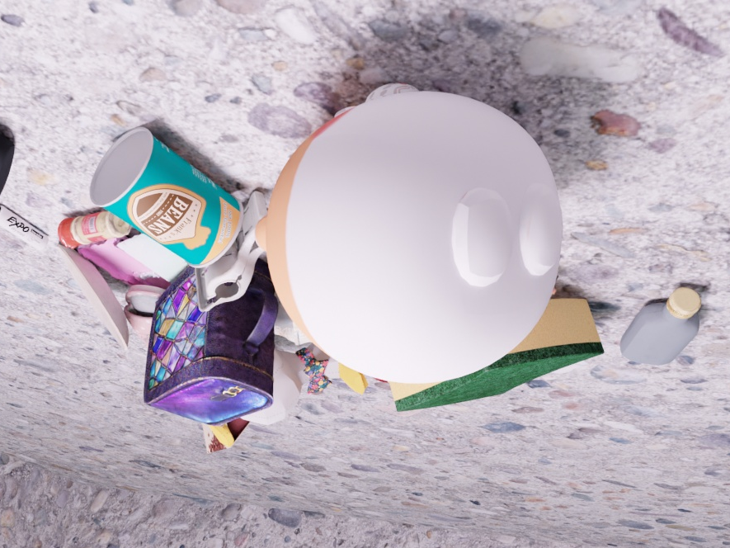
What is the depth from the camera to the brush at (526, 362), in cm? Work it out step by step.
Edges: (393, 399), (594, 319)
Physical size across the view: about 29.4 cm
Size in the image = sqrt((594 - 393)^2 + (399 - 319)^2) = 216 px
Focal length: about 760 px
Depth = focal length * physical size / size in the image = 760 * 29.4 / 216 = 103.4 cm
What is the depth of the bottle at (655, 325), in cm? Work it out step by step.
Edges: (696, 291), (631, 361)
Physical size across the view: about 12.3 cm
Size in the image = sqrt((696 - 631)^2 + (361 - 291)^2) = 96 px
Depth = focal length * physical size / size in the image = 760 * 12.3 / 96 = 97.4 cm
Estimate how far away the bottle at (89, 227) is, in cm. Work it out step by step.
Edges: (59, 241), (129, 225)
Physical size across the view: about 9.8 cm
Size in the image = sqrt((129 - 59)^2 + (241 - 225)^2) = 72 px
Depth = focal length * physical size / size in the image = 760 * 9.8 / 72 = 103.4 cm
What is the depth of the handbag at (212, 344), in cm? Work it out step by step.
Edges: (191, 267), (192, 420)
Physical size across the view: about 21.1 cm
Size in the image = sqrt((192 - 191)^2 + (420 - 267)^2) = 153 px
Depth = focal length * physical size / size in the image = 760 * 21.1 / 153 = 104.8 cm
